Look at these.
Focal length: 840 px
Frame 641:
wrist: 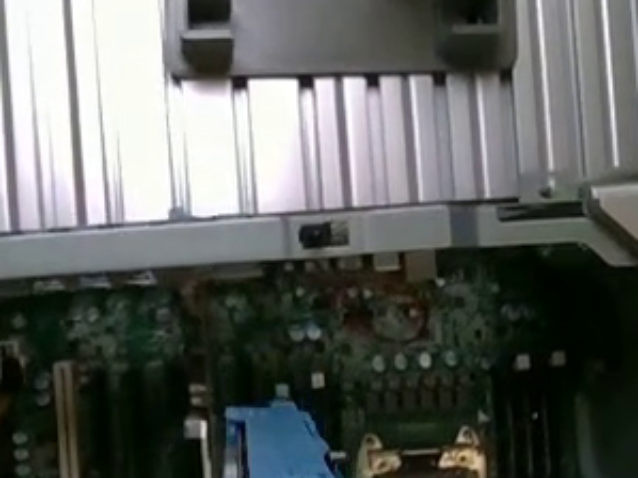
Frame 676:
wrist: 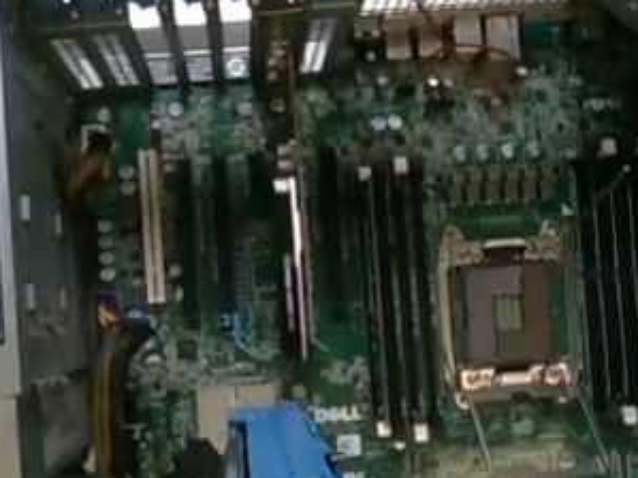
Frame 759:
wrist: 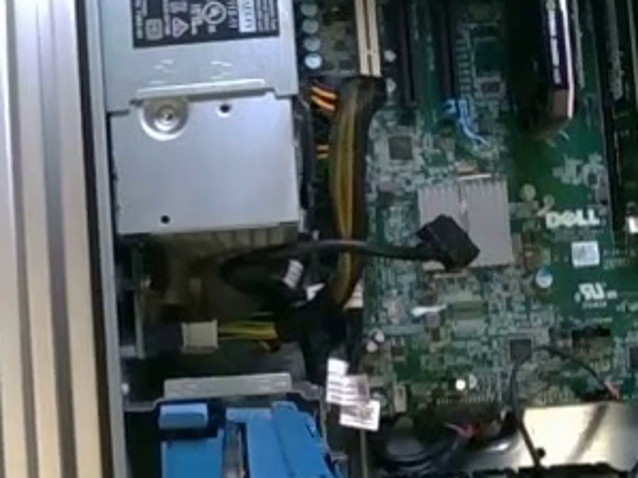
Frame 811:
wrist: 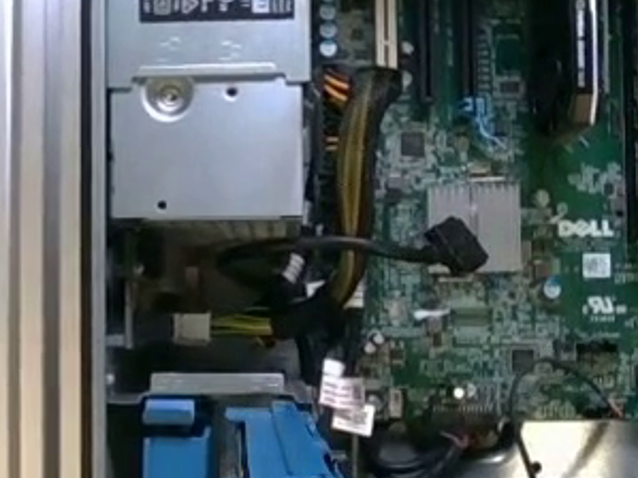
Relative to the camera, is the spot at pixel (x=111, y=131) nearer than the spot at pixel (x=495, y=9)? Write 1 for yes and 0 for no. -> 1
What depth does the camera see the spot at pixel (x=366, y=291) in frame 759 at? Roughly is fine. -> 434mm
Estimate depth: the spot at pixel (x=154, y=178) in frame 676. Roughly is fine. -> 469mm
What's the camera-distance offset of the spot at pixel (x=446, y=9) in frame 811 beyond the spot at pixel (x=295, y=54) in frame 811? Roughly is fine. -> 156mm
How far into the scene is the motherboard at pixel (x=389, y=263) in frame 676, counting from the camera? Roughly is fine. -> 482mm
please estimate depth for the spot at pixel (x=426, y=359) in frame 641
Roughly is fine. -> 481mm
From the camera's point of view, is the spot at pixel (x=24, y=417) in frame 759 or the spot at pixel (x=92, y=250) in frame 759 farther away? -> The spot at pixel (x=24, y=417) in frame 759
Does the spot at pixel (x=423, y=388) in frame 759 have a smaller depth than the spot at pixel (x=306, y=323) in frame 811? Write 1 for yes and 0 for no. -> 0
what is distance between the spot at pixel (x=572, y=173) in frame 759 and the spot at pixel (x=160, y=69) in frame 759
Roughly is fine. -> 242mm
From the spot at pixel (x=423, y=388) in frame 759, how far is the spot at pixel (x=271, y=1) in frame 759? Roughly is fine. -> 220mm
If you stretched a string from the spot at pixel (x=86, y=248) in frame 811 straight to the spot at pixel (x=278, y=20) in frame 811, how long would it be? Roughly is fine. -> 96mm
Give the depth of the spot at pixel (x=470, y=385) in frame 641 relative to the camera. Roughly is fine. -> 490mm
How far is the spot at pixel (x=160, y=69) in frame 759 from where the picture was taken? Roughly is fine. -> 288mm
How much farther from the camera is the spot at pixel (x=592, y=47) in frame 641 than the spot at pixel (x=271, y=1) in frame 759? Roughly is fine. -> 242mm
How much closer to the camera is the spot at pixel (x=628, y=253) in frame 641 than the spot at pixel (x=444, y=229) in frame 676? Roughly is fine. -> 129mm
